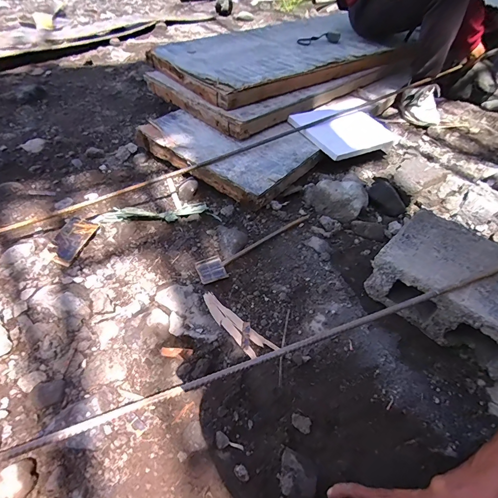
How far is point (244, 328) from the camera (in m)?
0.594
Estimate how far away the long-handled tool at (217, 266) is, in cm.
73.9
